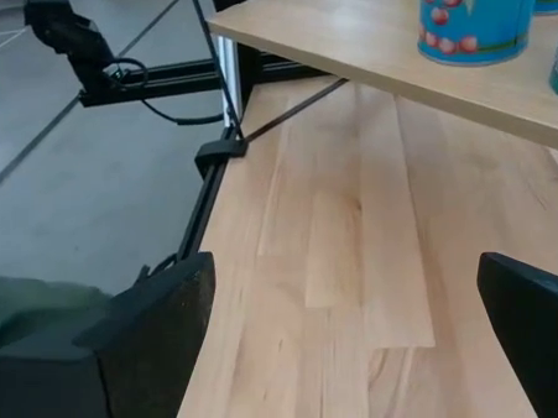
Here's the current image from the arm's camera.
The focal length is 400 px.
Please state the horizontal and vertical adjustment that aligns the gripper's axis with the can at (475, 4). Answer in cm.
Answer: right by 8 centimetres, up by 8 centimetres
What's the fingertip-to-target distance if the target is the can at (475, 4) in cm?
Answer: 18 centimetres
